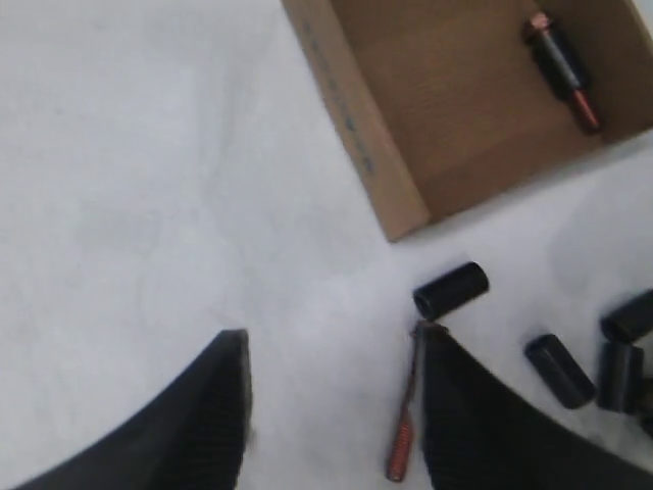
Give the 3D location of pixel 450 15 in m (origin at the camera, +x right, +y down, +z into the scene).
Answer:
(0.072, -0.122, 0.299)

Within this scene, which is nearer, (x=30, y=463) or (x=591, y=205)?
(x=30, y=463)

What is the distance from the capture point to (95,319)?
233mm

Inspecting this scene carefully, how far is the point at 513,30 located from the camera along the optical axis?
0.30 m

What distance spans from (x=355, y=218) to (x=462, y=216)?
6.0 cm

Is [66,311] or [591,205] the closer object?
[66,311]

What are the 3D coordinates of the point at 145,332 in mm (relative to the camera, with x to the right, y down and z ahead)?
(-85, 51, 236)

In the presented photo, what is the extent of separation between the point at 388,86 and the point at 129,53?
5.44 inches

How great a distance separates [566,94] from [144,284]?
0.25 m

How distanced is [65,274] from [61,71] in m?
0.10

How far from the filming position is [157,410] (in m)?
0.08

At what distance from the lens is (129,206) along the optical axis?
0.25 meters

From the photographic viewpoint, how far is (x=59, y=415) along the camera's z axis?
0.730 ft

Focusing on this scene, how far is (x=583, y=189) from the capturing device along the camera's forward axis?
0.29 m

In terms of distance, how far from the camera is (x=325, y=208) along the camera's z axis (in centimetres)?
26.3

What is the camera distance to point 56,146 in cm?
24.6

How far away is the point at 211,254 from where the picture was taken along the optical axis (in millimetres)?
248

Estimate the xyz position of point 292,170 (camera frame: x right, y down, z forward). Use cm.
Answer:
(-1.8, -2.7, 26.4)

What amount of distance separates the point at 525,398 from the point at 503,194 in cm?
10.8

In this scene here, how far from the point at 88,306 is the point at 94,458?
0.603ft
